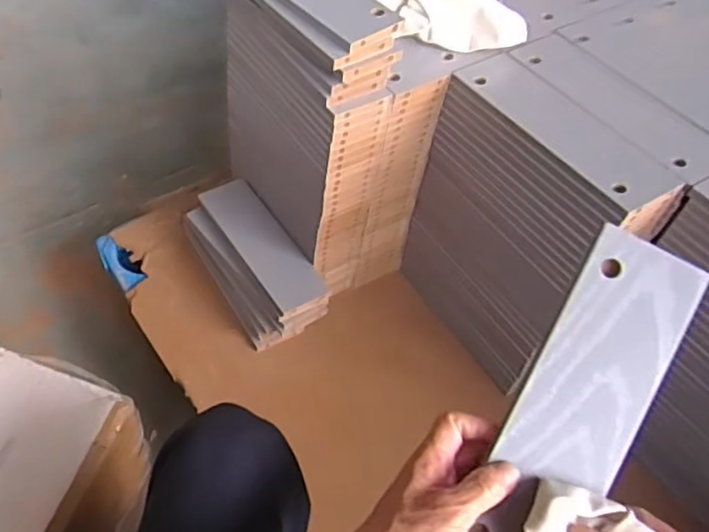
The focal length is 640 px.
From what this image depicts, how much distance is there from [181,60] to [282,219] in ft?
2.513

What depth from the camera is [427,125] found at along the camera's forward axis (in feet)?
2.803

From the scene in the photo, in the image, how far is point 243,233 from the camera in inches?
38.99

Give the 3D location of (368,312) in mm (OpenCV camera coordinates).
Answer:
(18, 76, 1038)

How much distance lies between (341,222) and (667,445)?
19.24 inches

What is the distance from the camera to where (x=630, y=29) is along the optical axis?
2.870ft

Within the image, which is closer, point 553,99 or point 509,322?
point 553,99

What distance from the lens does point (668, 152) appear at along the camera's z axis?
0.746 metres

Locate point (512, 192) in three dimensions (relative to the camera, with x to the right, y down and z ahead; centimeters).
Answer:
(18.3, -8.5, 81.9)

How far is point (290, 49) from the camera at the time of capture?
770 millimetres

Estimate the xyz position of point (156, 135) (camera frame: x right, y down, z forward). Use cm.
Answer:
(-44.0, -28.5, 138.0)

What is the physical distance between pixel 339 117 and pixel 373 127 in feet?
0.181

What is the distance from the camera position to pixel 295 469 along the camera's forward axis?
0.533 meters

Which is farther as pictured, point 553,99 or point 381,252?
point 381,252

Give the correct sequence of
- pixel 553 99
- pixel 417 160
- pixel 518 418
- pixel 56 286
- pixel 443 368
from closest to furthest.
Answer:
pixel 518 418
pixel 553 99
pixel 417 160
pixel 443 368
pixel 56 286

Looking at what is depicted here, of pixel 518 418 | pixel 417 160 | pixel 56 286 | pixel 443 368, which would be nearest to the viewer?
pixel 518 418

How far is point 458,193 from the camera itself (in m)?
0.896

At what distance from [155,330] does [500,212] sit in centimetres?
52.4

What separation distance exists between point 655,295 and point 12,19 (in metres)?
1.645

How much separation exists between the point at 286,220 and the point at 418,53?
28.6cm

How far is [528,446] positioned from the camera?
18.43 inches

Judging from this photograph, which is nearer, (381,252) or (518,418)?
(518,418)

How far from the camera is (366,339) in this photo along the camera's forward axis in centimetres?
102.9
